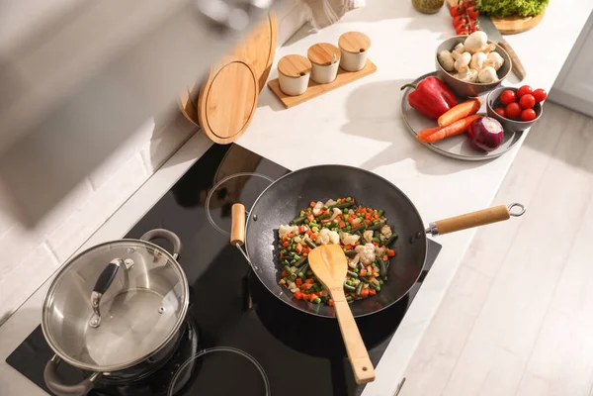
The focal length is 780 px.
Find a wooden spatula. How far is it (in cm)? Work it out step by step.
Pixel: (334, 283)
Endpoints: (322, 246), (366, 382)
Size in pixels = √((366 − 322)² + (382 − 246)²) = 143 px
Physical size ≈ 26.6 cm
Depth = focal length × physical size / size in pixels = 780 × 26.6 / 143 = 145.1 cm
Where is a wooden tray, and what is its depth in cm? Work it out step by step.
Pixel: (320, 87)
Endpoints: (278, 98), (376, 69)
Size in pixels = √((376 − 278)² + (98 − 69)²) = 102 px
Physical size ≈ 24.2 cm
Depth = focal length × physical size / size in pixels = 780 × 24.2 / 102 = 185.1 cm
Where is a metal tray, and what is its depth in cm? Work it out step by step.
Pixel: (457, 141)
Endpoints: (401, 111), (504, 152)
Size in pixels = √((504 − 401)² + (152 − 111)²) = 111 px
Physical size ≈ 25.1 cm
Depth = focal length × physical size / size in pixels = 780 × 25.1 / 111 = 176.4 cm
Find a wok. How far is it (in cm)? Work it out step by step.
Pixel: (365, 195)
Endpoints: (232, 227), (519, 215)
Size in pixels = √((519 − 232)² + (227 − 215)²) = 287 px
Physical size ≈ 58.8 cm
Depth = focal length × physical size / size in pixels = 780 × 58.8 / 287 = 159.8 cm
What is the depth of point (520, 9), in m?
1.995
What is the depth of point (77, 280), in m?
1.410
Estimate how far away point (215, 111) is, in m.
1.674
